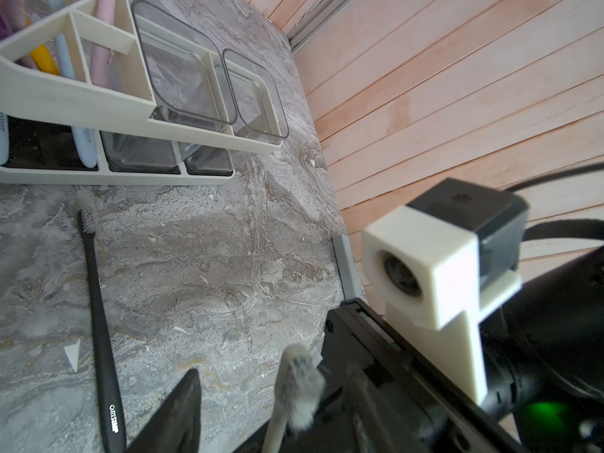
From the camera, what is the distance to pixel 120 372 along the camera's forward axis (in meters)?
0.183

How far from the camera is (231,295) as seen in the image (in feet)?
0.958

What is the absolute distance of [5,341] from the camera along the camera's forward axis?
0.138m

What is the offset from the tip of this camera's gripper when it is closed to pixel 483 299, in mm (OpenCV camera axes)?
(77, -27, 8)

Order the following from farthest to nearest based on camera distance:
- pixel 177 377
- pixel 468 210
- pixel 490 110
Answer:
pixel 490 110 → pixel 177 377 → pixel 468 210

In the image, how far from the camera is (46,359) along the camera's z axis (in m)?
0.151

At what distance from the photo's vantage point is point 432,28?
556 mm

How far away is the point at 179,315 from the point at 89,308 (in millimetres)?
75

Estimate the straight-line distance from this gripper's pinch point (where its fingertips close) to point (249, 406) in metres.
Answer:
0.229

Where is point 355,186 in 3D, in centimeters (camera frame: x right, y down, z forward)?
(13.1, -9.4, 67.1)

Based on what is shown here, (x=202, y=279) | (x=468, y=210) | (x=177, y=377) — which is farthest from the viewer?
(x=202, y=279)

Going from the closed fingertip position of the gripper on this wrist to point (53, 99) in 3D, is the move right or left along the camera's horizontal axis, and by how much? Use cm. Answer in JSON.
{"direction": "left", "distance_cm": 10.8}

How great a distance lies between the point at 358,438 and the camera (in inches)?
3.28

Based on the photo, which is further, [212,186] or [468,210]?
[212,186]

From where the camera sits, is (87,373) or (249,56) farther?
(249,56)

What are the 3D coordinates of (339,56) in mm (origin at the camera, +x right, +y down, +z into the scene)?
(86, -388, 643)

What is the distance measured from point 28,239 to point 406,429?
0.794 ft

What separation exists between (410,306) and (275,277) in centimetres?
27.8

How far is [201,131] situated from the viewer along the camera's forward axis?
0.600 feet

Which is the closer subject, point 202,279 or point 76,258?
point 76,258

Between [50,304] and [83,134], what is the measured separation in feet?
0.386

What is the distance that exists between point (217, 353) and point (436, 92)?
2.016 feet

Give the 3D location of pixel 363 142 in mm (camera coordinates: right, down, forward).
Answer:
(145, -192, 648)

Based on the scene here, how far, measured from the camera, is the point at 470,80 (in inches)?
21.32

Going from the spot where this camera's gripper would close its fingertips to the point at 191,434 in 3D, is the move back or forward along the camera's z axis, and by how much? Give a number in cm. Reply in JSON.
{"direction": "back", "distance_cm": 1.7}

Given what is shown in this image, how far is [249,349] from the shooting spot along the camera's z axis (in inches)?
11.52

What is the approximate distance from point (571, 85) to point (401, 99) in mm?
258
